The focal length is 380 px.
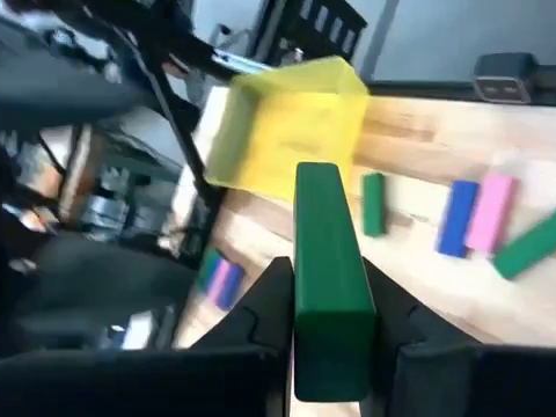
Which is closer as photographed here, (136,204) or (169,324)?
(169,324)

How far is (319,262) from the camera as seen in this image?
3.17 inches

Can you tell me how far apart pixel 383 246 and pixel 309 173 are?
0.343 metres

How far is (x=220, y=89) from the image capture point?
790 millimetres

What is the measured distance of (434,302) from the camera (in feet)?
1.252

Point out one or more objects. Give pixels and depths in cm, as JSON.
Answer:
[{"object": "green block", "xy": [329, 278], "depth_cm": 7.6}]

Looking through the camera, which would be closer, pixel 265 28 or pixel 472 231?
pixel 472 231

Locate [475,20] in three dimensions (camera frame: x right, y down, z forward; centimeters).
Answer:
(69.6, -66.3, 130.6)

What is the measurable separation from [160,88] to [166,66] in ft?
0.117

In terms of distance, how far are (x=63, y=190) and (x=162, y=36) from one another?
1.260 meters

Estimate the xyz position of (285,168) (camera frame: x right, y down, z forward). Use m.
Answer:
(0.012, -0.063, 0.593)

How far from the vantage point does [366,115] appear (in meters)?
0.499

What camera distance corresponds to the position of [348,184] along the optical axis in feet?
1.628

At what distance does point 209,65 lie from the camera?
2.008 feet

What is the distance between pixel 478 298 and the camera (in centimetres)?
35.3

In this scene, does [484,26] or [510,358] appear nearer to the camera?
[510,358]

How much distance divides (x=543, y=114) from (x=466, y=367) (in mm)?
396

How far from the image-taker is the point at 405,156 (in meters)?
0.443
